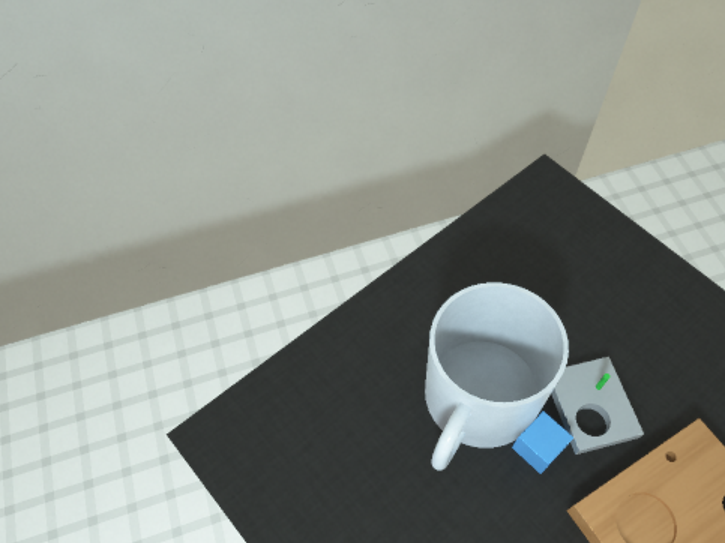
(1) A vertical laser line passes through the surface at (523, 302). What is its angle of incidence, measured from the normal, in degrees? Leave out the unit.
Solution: 89
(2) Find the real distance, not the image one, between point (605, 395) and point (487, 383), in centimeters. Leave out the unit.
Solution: 9
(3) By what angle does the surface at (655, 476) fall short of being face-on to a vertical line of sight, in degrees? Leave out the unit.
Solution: 0
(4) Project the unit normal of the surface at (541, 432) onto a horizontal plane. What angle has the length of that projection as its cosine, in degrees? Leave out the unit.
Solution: 90
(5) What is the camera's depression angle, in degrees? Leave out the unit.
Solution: 57
